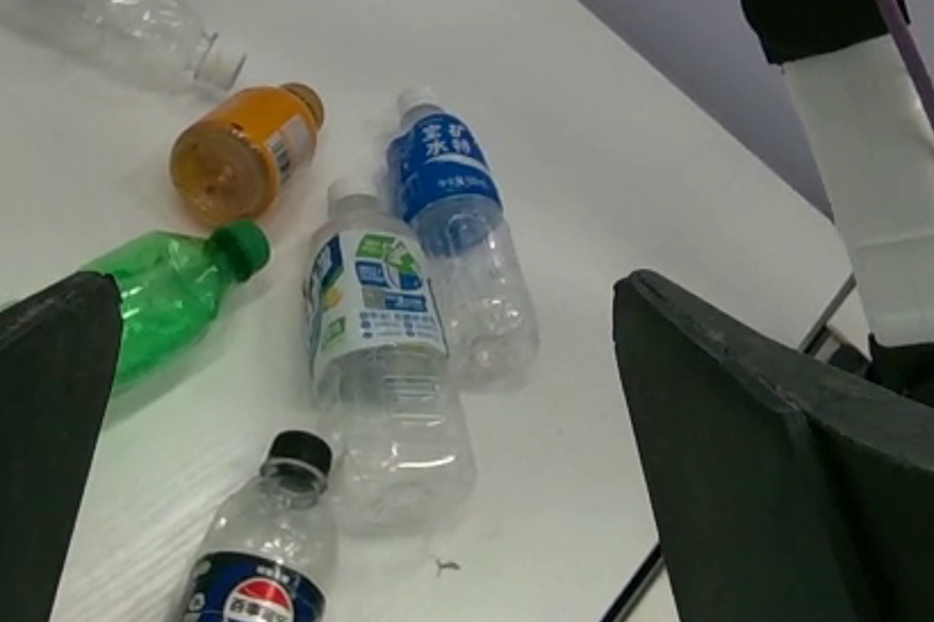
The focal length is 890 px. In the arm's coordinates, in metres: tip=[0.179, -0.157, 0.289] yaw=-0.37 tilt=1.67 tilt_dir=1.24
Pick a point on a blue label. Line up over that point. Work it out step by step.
Blue label: at (254, 609)
Going straight down, the gripper lands: below the picture
Offset right in the picture ≈ 0.042 m
Offset up in the picture ≈ 0.028 m
Picture right, in the arm's axes = (cos(yaw), sin(yaw)) = (cos(-0.37), sin(-0.37)) = (0.932, -0.362)
Picture up, in the arm's axes = (-sin(yaw), cos(yaw)) = (0.362, 0.932)
Move = offset right * picture right + offset up * picture up = 0.042 * (0.932, -0.362) + 0.028 * (0.362, 0.932) = (0.049, 0.011) m
Goal = tip + move = (0.179, -0.157) + (0.049, 0.011) = (0.228, -0.146) m
Distance to move = sqrt(0.049^2 + 0.011^2) = 0.050 m
Lined up already (within 0.02 m)? 0.050 >= 0.02, so no
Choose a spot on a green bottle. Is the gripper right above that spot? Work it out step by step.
Green bottle: at (174, 279)
Going straight down, the gripper lands: below the picture
Offset right in the picture ≈ -0.013 m
Offset up in the picture ≈ 0.171 m
Picture right, in the arm's axes = (cos(yaw), sin(yaw)) = (cos(-0.37), sin(-0.37)) = (0.932, -0.362)
Picture up, in the arm's axes = (-sin(yaw), cos(yaw)) = (0.362, 0.932)
Move = offset right * picture right + offset up * picture up = -0.013 * (0.932, -0.362) + 0.171 * (0.362, 0.932) = (0.050, 0.164) m
Goal = tip + move = (0.179, -0.157) + (0.050, 0.164) = (0.229, 0.007) m
Distance to move = sqrt(0.050^2 + 0.164^2) = 0.171 m
Lined up (within 0.02 m)? 0.171 >= 0.02, so no
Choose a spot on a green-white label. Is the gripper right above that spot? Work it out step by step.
Green-white label: at (365, 292)
Going straight down, the gripper lands: below the picture
Offset right in the picture ≈ 0.080 m
Offset up in the picture ≈ 0.182 m
Picture right, in the arm's axes = (cos(yaw), sin(yaw)) = (cos(-0.37), sin(-0.37)) = (0.932, -0.362)
Picture up, in the arm's axes = (-sin(yaw), cos(yaw)) = (0.362, 0.932)
Move = offset right * picture right + offset up * picture up = 0.080 * (0.932, -0.362) + 0.182 * (0.362, 0.932) = (0.140, 0.141) m
Goal = tip + move = (0.179, -0.157) + (0.140, 0.141) = (0.319, -0.016) m
Distance to move = sqrt(0.140^2 + 0.141^2) = 0.199 m
Lined up (within 0.02 m)? 0.199 >= 0.02, so no
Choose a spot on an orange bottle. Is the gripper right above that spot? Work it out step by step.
Orange bottle: at (235, 160)
Going straight down, the gripper lands: below the picture
Offset right in the picture ≈ 0.005 m
Offset up in the picture ≈ 0.251 m
Picture right, in the arm's axes = (cos(yaw), sin(yaw)) = (cos(-0.37), sin(-0.37)) = (0.932, -0.362)
Picture up, in the arm's axes = (-sin(yaw), cos(yaw)) = (0.362, 0.932)
Move = offset right * picture right + offset up * picture up = 0.005 * (0.932, -0.362) + 0.251 * (0.362, 0.932) = (0.096, 0.232) m
Goal = tip + move = (0.179, -0.157) + (0.096, 0.232) = (0.275, 0.075) m
Distance to move = sqrt(0.096^2 + 0.232^2) = 0.251 m
Lined up (within 0.02 m)? 0.251 >= 0.02, so no
